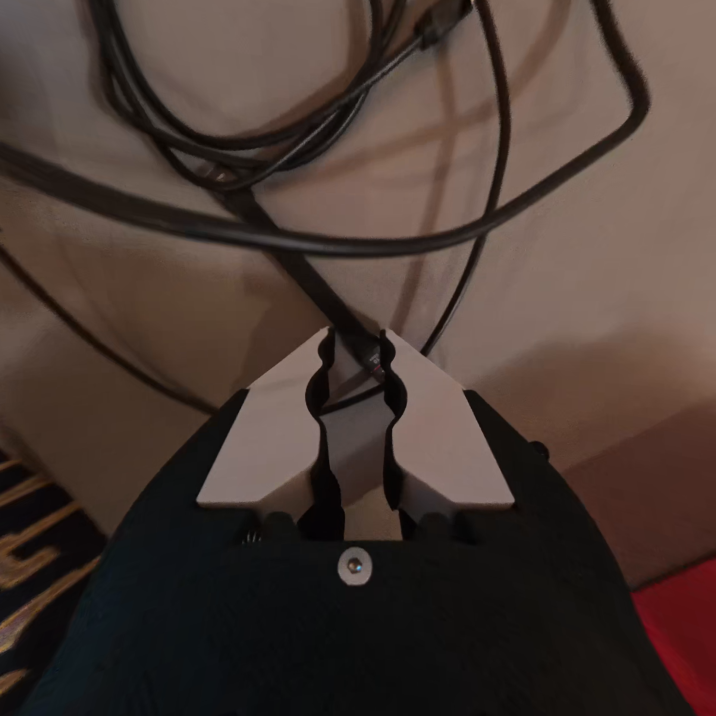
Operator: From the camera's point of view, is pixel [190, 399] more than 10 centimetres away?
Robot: Yes.
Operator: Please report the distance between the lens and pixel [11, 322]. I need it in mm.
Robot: 179 millimetres.
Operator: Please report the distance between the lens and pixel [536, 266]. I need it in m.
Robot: 0.146 metres.
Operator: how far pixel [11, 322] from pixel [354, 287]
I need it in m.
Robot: 0.206 metres.
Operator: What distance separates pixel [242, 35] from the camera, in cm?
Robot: 14.4 centimetres.
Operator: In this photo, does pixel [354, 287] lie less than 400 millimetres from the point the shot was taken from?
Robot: Yes.
